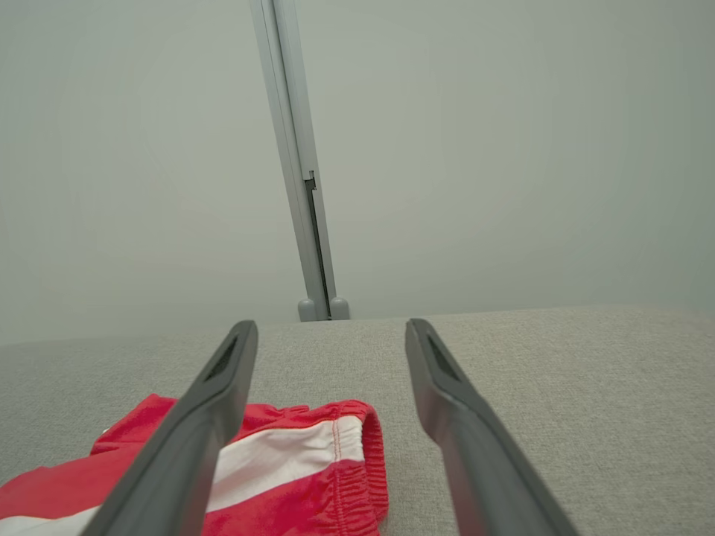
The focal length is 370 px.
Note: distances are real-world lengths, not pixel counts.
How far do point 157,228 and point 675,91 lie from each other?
0.911m

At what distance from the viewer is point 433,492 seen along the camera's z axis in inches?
8.20

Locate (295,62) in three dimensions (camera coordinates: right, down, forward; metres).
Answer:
(-0.101, -0.328, 0.604)

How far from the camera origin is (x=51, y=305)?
2.631 feet

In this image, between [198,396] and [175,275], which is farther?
[175,275]

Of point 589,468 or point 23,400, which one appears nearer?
point 589,468

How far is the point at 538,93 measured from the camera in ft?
1.988

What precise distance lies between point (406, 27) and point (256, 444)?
0.616 m

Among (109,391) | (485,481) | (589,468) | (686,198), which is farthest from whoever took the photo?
(686,198)

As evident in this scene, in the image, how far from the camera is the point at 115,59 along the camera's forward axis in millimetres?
609

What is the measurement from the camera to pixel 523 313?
41.5cm

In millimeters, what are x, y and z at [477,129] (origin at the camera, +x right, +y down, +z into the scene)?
(192, -222, 629)

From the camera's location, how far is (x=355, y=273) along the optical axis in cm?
73.5

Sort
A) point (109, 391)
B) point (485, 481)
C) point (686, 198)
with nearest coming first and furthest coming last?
point (485, 481), point (109, 391), point (686, 198)

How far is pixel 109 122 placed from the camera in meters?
0.647

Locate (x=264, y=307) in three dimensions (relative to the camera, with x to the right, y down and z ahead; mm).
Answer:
(-203, 85, 778)

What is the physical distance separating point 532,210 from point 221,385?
0.694 meters

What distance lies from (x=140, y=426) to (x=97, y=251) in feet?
2.213

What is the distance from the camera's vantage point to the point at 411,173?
65.9cm

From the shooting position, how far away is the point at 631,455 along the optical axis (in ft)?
0.737

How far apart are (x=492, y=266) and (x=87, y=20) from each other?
2.690 feet

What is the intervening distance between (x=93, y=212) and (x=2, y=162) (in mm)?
202
